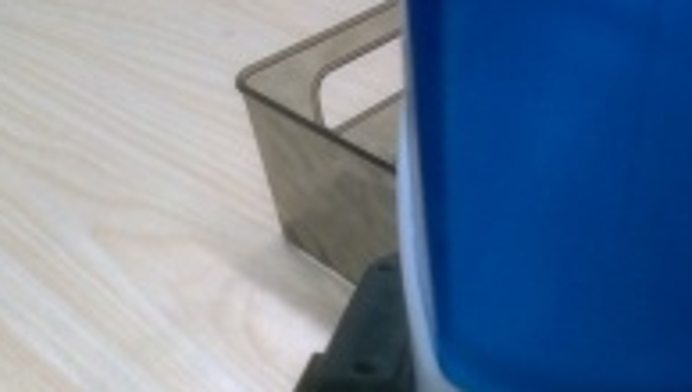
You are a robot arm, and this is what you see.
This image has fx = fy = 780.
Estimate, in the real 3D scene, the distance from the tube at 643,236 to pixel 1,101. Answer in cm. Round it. 47
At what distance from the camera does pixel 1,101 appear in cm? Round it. 47
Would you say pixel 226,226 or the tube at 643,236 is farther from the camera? pixel 226,226
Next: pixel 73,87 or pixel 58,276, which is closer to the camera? pixel 58,276
